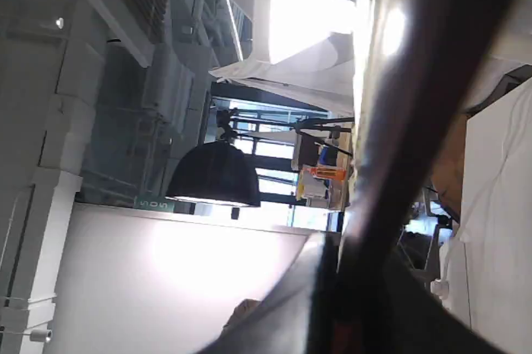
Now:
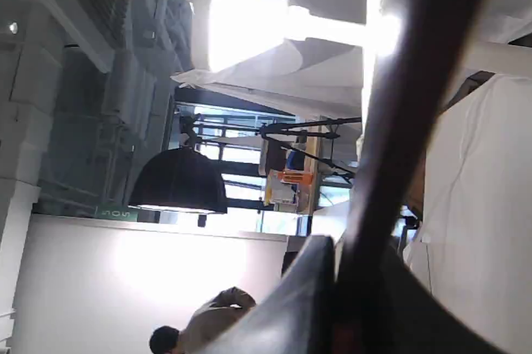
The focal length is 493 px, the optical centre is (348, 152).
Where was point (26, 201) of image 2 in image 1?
[70, 190]
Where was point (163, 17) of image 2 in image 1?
[200, 13]
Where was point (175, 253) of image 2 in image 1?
[209, 244]
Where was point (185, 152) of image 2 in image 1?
[221, 146]
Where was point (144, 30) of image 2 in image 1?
[182, 25]
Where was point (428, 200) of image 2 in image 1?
[467, 199]
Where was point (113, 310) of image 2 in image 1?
[149, 298]
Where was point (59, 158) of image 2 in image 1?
[100, 150]
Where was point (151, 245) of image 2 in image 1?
[187, 236]
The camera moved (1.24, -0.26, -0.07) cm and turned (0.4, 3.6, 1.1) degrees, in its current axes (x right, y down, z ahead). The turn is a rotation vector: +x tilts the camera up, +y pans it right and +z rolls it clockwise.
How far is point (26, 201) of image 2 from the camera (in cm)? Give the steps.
Match in image 1: (70, 190)
Lens distortion: small
Corrected for the turn = (70, 190) rotated by (-0.4, -3.6, -1.1) degrees = (28, 201)
Parallax in x = 28 - 26 = 2 px, too small to triangulate
Depth ≈ 380.2 cm
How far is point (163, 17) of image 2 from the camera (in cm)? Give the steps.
Match in image 1: (200, 13)
Lens distortion: small
Corrected for the turn = (200, 13) rotated by (-0.4, -3.6, -1.1) degrees = (163, 17)
Parallax in x = 163 - 163 = 0 px, too small to triangulate
Depth ≈ 567.7 cm
